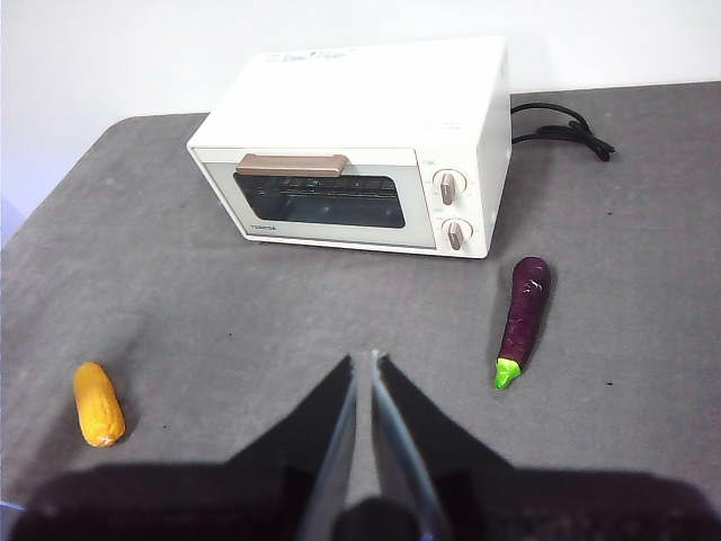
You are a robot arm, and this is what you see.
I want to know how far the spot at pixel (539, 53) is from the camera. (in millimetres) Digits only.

815

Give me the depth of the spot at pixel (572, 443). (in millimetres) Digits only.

499

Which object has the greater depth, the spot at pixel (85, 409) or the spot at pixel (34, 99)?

spot at pixel (34, 99)

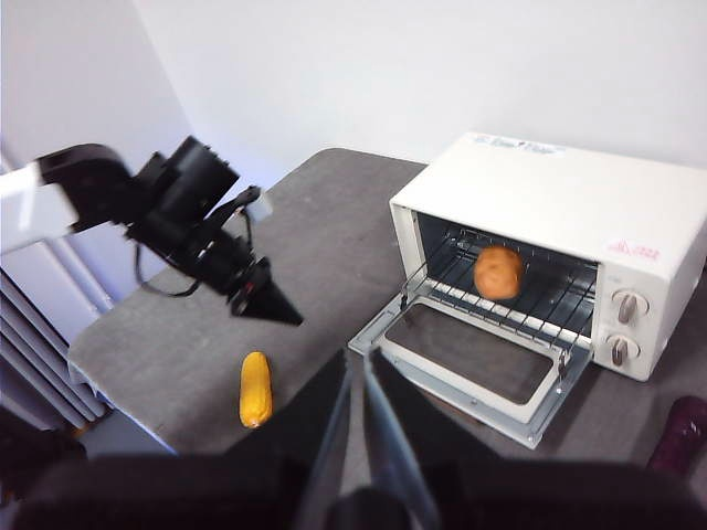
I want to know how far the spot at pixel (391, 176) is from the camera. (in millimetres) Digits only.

1112

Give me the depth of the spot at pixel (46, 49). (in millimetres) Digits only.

1250

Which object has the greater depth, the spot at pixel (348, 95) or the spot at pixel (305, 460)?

spot at pixel (348, 95)

